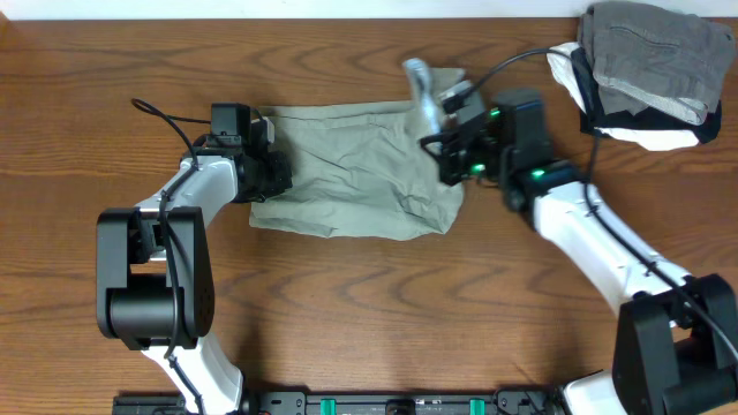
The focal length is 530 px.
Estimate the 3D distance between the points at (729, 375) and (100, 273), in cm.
55.9
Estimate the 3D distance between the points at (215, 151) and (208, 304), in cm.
25.0
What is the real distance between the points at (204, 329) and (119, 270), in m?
0.096
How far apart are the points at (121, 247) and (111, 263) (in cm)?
1.7
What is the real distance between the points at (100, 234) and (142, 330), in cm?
9.6
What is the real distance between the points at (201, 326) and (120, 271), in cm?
8.9
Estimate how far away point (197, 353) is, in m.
0.546
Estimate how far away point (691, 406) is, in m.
0.443
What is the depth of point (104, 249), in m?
0.485
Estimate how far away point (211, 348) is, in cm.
60.4
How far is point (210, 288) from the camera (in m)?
0.528
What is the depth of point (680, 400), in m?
0.441
